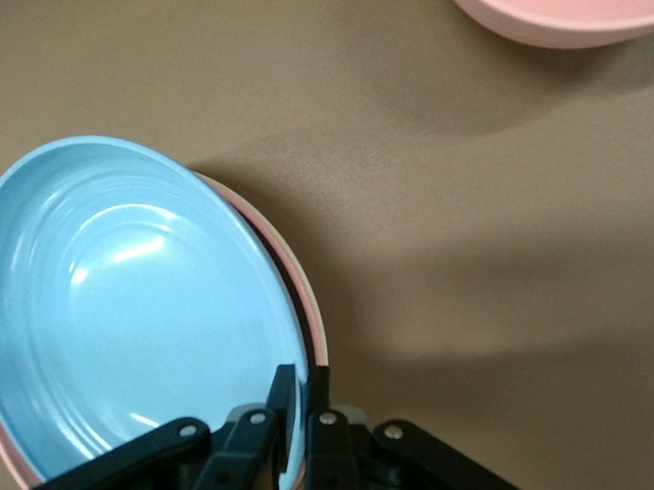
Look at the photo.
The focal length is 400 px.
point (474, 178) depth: 7.3 inches
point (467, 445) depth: 7.5 inches
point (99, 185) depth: 5.7 inches
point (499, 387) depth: 7.3 inches
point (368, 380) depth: 7.9 inches
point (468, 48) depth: 7.1 inches
